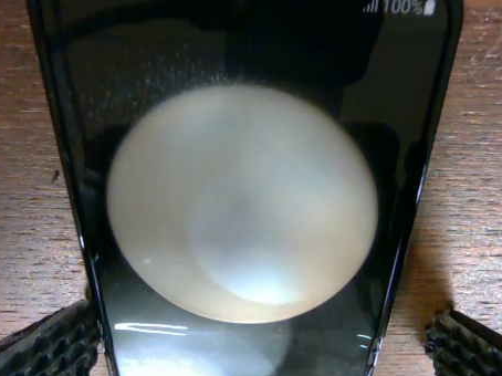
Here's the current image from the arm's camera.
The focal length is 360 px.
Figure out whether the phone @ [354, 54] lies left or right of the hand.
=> Right.
